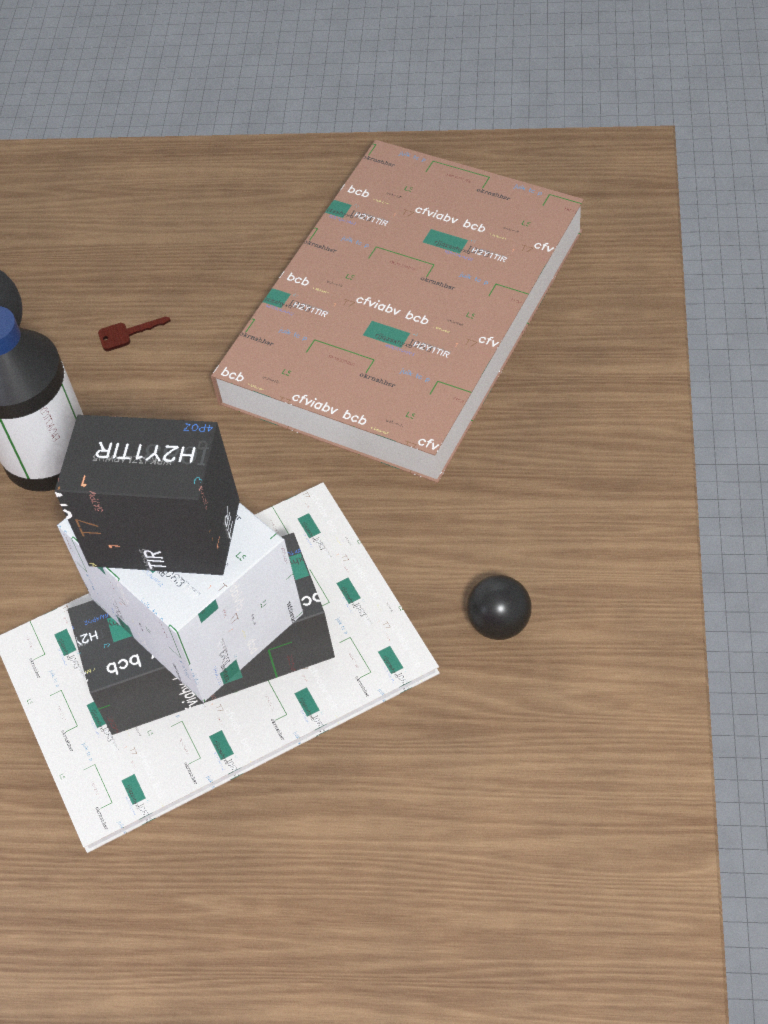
Query: Is the book @ <401, 308> more in the foreground than the ball @ <499, 607>?
Result: no
Query: Could you figure out which of the key @ <122, 333> and the box @ <149, 494> is farther away? Use a full sentence.
Result: Of the key @ <122, 333> and the box @ <149, 494>, the more remote from the camera is the key.
Query: Depth to point <225, 87>, please. (in millimeters) No need to be exact. Tell me briefly.
Result: The range from the camera to point <225, 87> is 2591 mm.
Query: Under 640 mm from the camera, point <480, 355>?
Result: no
